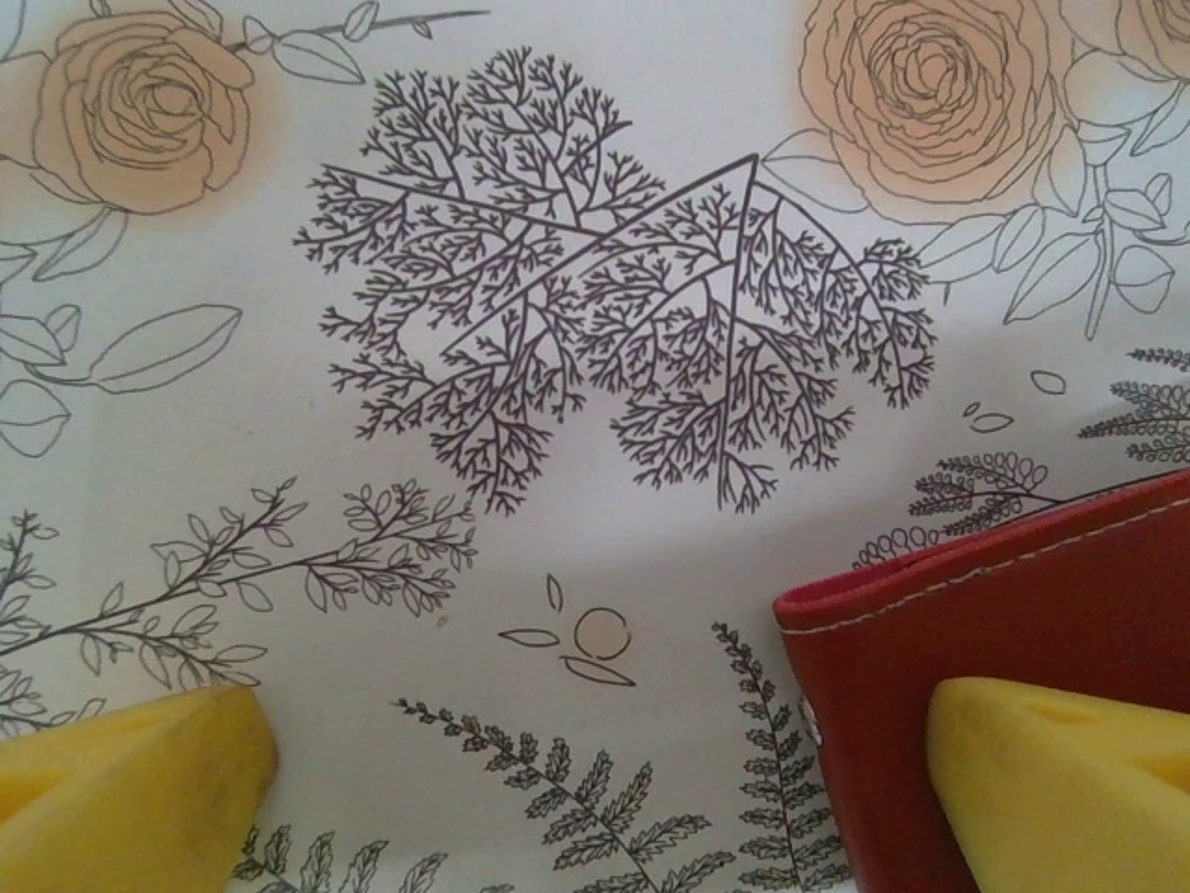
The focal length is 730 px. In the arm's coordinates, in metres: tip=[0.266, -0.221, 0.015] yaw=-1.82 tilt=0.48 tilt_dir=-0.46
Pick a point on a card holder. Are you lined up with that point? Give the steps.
Card holder: pixel (1068, 599)
Going straight down, the gripper lands at: (611, 702)
Error right in the picture ≈ 0.057 m
Error up in the picture ≈ 0.014 m
Picture right, in the arm's axes = (cos(yaw), sin(yaw)) = (cos(-1.82), sin(-1.82)) = (-0.247, -0.969)
Picture up, in the arm's axes = (-sin(yaw), cos(yaw)) = (0.969, -0.247)
Move = error right × picture right + error up × picture up = 0.057 × (-0.247, -0.969) + 0.014 × (0.969, -0.247) = (-0.001, -0.059) m
Target = tip + move = (0.266, -0.221) + (-0.001, -0.059) = (0.265, -0.280) m
Length of the move = √((-0.001)² + (-0.059)²) = 0.059 m
Lined up (within 0.02 m)? 0.059 ≥ 0.02, so no
